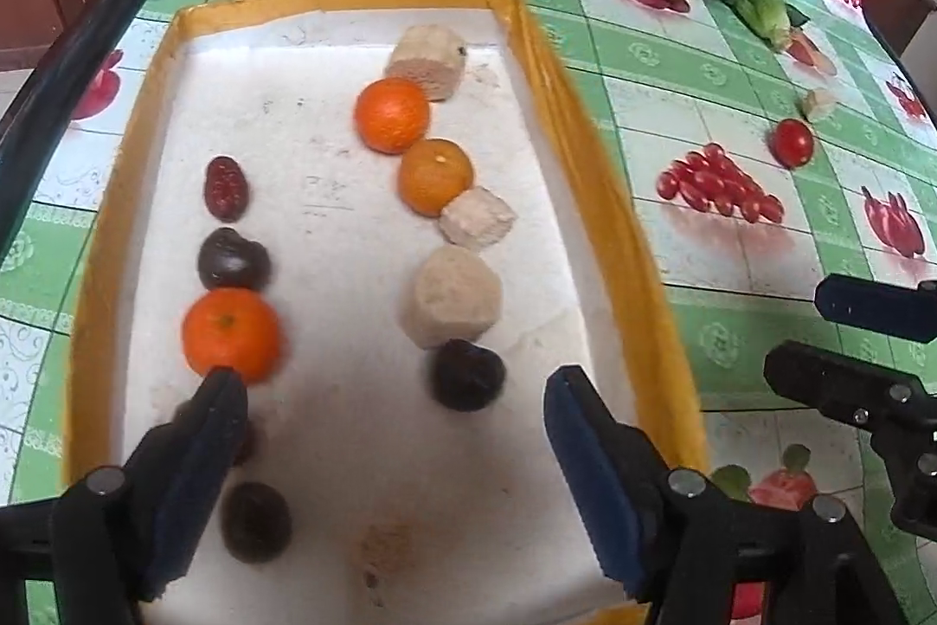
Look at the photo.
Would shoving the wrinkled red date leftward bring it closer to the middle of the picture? no
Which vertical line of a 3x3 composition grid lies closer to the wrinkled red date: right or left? left
